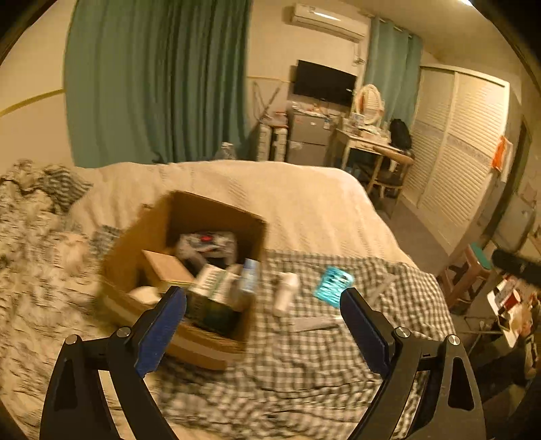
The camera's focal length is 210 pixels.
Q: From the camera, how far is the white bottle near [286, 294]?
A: Estimated at 41.3 centimeters.
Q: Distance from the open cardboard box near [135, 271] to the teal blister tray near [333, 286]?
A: My estimate is 42.8 centimeters.
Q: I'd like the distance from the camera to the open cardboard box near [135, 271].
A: That's 33.6 centimeters.
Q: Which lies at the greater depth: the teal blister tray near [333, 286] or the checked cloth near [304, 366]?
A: The teal blister tray is deeper.
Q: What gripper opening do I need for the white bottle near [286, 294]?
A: Best guess: 4.5 centimeters.
